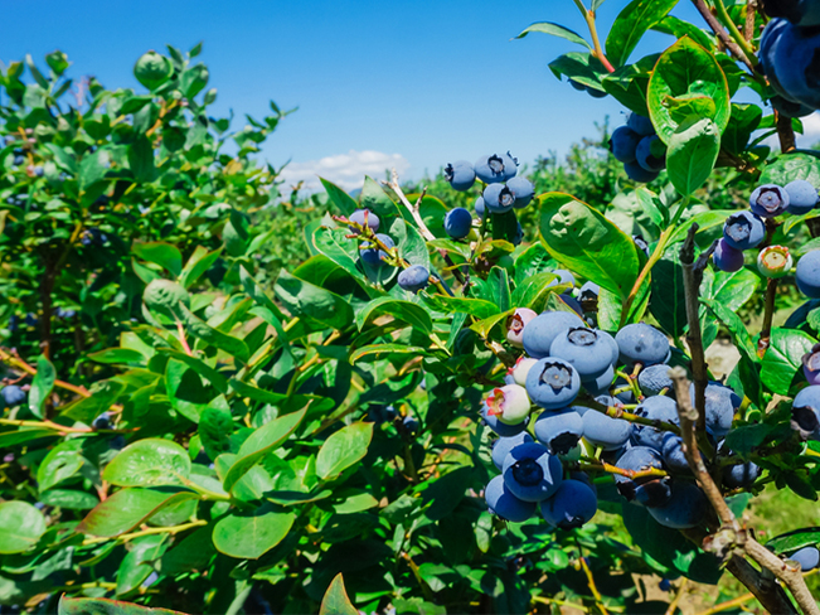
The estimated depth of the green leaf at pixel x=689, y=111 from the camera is 0.153 m.
